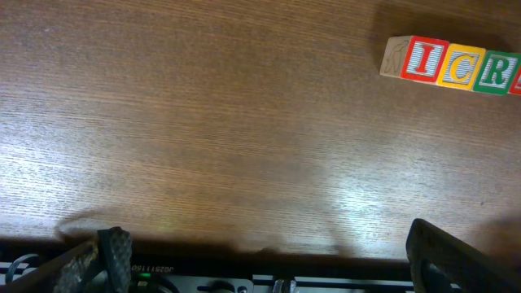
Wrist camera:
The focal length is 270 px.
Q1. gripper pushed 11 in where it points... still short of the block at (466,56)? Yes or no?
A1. no

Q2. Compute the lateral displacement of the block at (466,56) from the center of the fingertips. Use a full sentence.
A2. The side-to-side move that centers the gripper on the block at (466,56) is 15.0 cm to the right.

